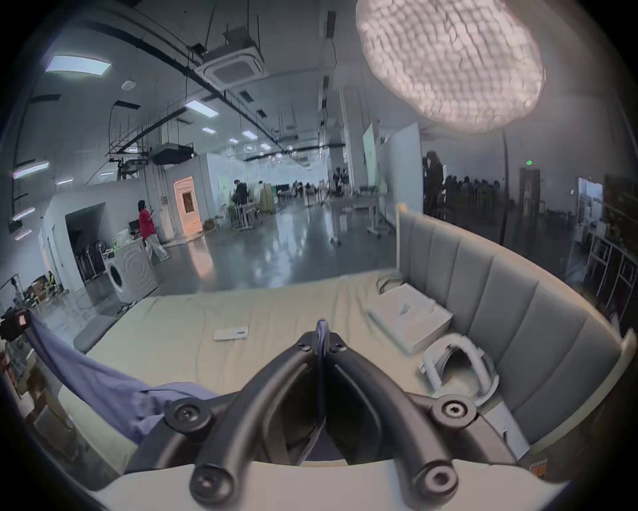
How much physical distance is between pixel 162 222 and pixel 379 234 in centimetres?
778.7

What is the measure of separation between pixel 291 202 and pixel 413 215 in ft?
20.596

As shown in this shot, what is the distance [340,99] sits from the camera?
4.757 m

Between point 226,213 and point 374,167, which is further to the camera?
point 226,213

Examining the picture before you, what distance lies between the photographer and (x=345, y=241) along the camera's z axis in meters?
3.325

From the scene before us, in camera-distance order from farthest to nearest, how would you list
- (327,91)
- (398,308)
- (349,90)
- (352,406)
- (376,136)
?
(327,91) → (349,90) → (376,136) → (398,308) → (352,406)

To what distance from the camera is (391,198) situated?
3.670m

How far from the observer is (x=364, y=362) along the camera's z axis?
0.074 meters

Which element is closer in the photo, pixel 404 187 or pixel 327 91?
pixel 404 187

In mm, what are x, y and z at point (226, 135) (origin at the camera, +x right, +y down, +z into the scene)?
(-3640, -4715, 5880)

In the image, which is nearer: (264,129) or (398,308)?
(398,308)

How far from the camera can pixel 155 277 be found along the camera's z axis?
7.440ft

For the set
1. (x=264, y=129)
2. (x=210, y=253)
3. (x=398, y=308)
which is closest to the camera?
(x=398, y=308)

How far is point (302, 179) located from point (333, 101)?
10.643 ft

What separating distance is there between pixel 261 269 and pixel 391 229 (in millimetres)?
2599

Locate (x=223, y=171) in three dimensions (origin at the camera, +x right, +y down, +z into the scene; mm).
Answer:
(-3707, -3273, 6323)

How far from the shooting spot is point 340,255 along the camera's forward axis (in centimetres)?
277.3

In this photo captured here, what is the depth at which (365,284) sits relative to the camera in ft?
3.310

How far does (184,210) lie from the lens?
247.01 inches

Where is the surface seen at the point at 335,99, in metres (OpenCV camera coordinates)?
(0.575, -5.547, 5.243)

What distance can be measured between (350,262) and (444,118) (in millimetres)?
2009

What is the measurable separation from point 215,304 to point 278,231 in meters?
3.799

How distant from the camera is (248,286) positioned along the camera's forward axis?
2.208 m
